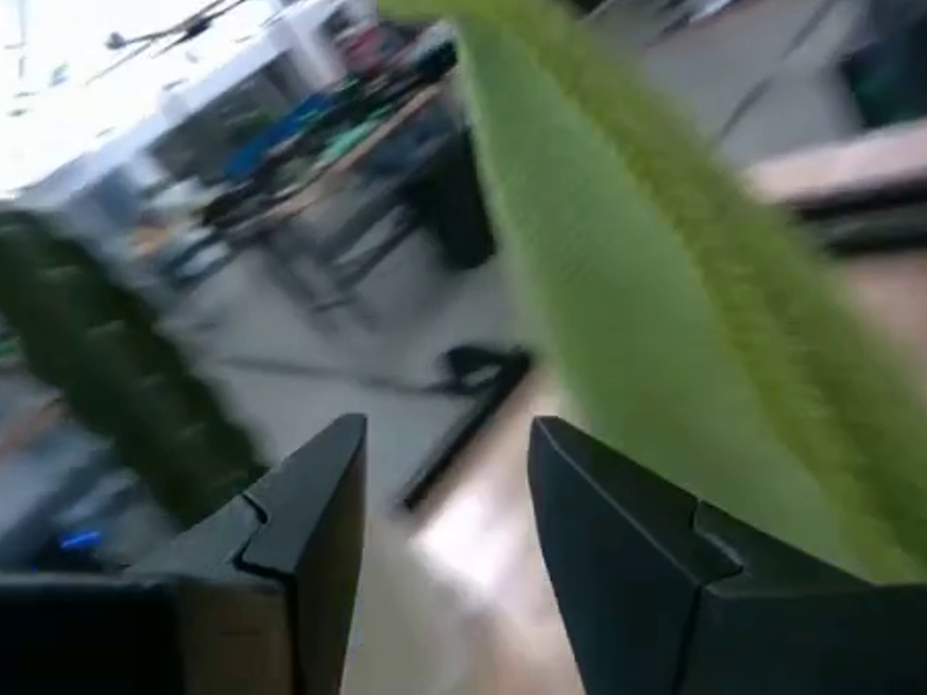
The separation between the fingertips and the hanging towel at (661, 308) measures 4 centimeters.
